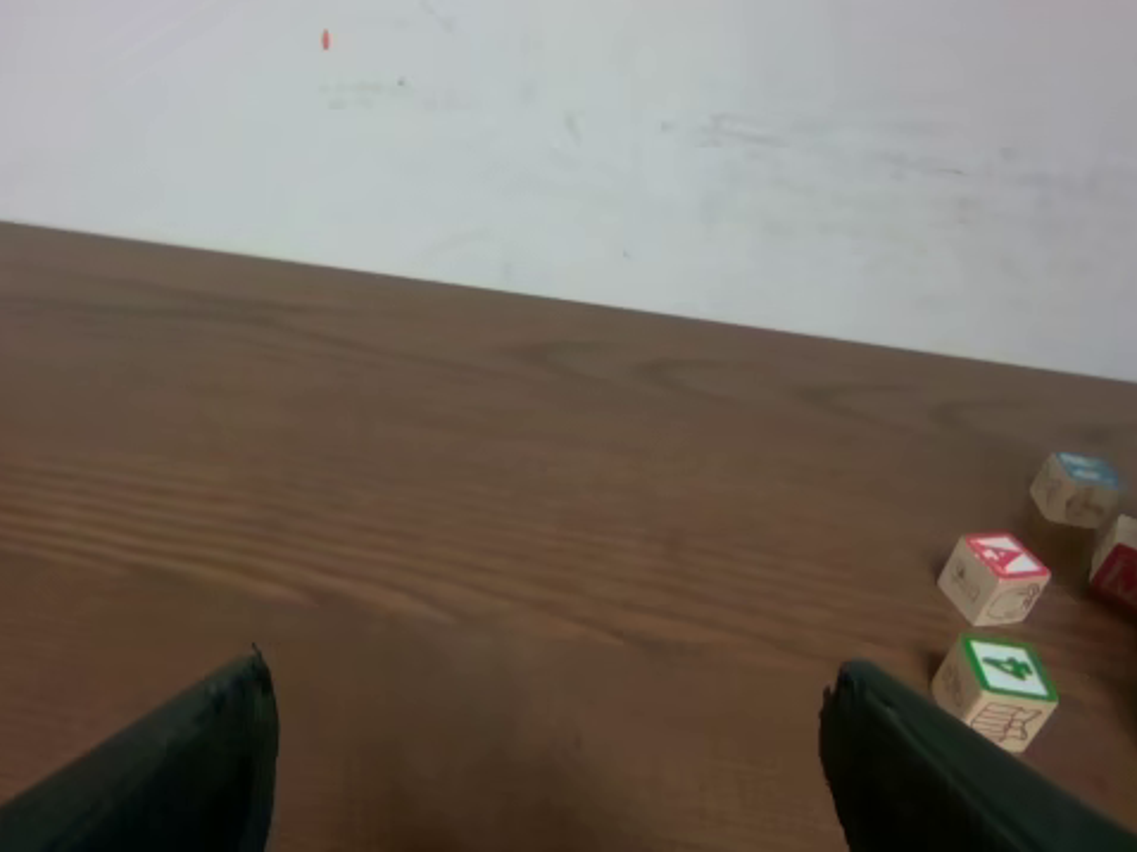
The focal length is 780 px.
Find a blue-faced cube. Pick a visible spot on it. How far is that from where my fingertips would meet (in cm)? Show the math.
Where the fingertips would meet: pixel (545, 698), depth: about 9.5 cm
Blue-faced cube: pixel (1078, 486), depth: about 41.9 cm
Ahead = object depth - fingertip depth = 41.9 - 9.5 = 32.4 cm
Right of the fingertips: about 28.9 cm
Down from the fingertips: about 0.0 cm
Total distance = sqrt(ahead^2 + right^2 + down^2) = sqrt(32.4^2 + 28.9^2 + 0.0^2) = 43.4 cm
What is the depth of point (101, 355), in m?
0.467
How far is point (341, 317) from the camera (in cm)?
54.4
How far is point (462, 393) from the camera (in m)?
0.478
